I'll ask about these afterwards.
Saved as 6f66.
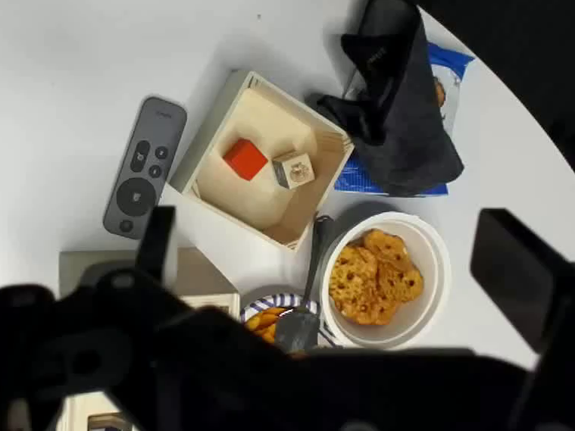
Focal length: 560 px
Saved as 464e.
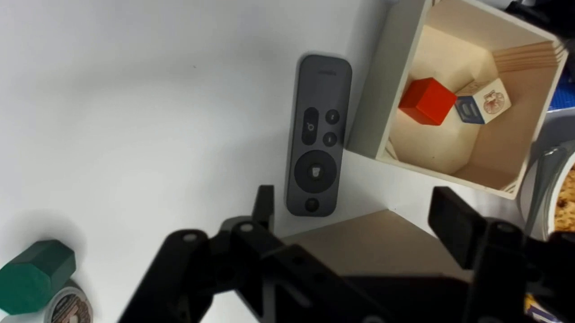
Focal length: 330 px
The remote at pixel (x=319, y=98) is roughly 4.7 centimetres across.
